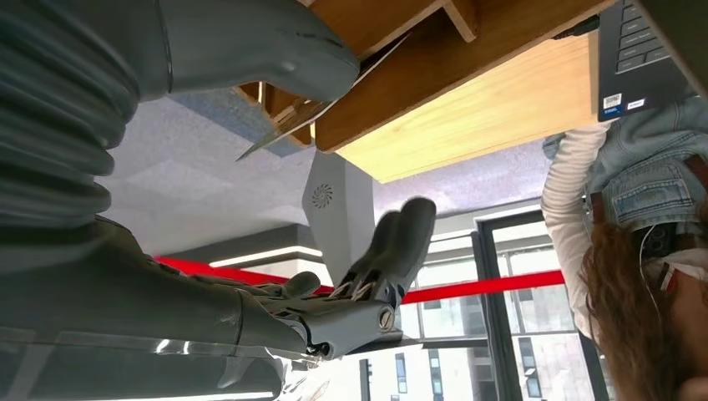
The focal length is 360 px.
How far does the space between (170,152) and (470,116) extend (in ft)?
6.599

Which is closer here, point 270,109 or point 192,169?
point 270,109

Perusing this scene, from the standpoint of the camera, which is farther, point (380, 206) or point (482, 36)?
point (380, 206)

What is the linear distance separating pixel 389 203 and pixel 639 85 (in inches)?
106.68

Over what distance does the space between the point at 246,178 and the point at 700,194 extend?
7.311 ft

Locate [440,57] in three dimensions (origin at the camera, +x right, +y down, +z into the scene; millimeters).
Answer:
(37, -62, 152)

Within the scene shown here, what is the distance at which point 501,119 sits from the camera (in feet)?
1.439

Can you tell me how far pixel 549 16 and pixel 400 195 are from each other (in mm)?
2767

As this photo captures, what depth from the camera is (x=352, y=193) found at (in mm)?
1297

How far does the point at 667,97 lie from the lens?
0.391 m

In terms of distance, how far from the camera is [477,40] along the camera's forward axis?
14.1 centimetres

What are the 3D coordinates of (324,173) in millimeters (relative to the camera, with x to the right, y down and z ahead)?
(-107, -116, 1339)

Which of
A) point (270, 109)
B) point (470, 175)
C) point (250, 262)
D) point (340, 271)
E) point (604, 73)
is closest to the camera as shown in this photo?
point (270, 109)

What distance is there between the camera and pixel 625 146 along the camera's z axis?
627 mm

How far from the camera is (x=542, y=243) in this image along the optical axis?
3377mm

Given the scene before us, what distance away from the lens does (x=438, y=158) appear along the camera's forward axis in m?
0.527

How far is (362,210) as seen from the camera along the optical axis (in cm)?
131.9
